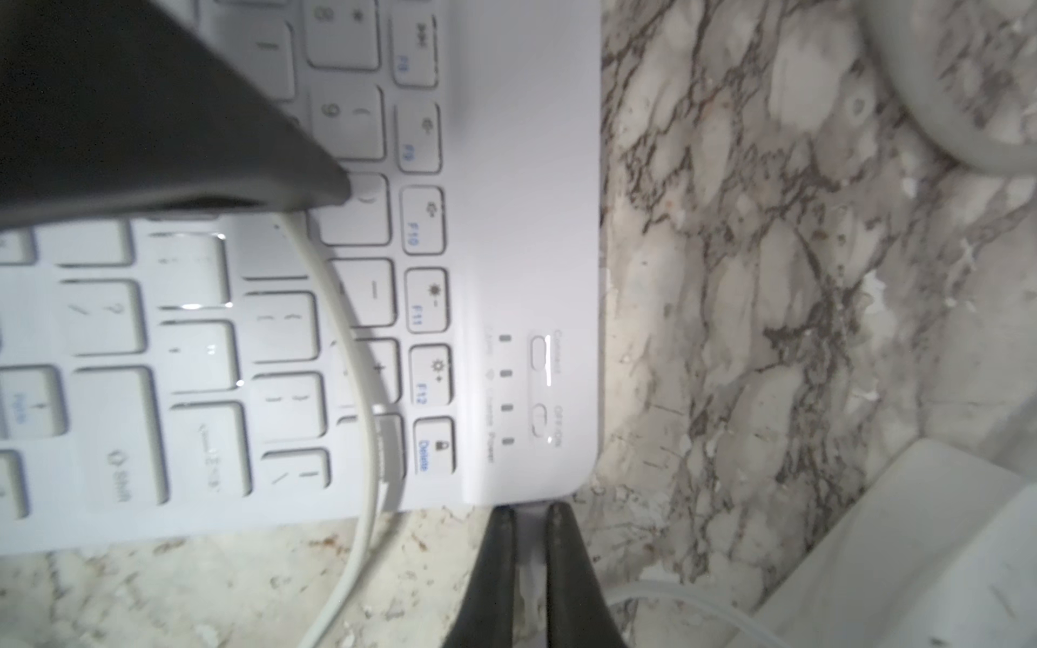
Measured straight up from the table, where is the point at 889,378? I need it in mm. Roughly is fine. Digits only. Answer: 0
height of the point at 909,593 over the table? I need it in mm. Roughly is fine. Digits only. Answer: 21
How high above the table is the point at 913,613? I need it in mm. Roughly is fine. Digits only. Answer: 23
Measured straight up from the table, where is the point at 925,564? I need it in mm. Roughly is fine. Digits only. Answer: 20
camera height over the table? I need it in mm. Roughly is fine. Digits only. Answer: 89
